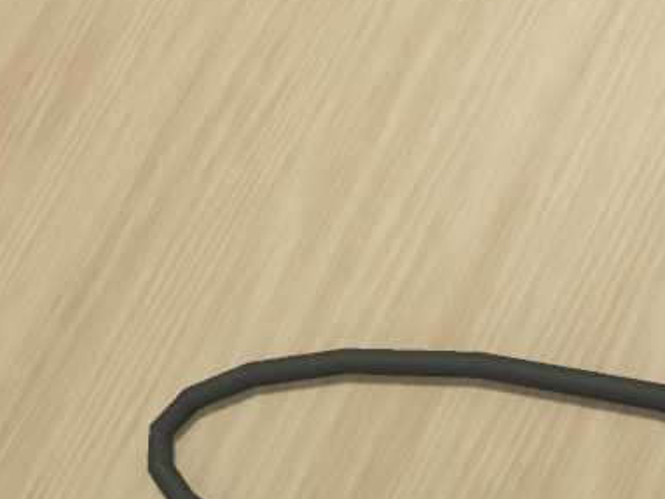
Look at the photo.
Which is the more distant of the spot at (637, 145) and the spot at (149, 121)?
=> the spot at (149, 121)
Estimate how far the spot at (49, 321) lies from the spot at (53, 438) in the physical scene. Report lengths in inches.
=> 1.1 inches
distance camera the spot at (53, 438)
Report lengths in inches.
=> 9.4 inches
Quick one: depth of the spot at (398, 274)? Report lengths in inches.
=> 8.9 inches
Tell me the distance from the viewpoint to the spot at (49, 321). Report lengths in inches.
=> 9.7 inches
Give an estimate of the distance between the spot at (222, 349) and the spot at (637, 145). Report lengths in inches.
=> 4.0 inches
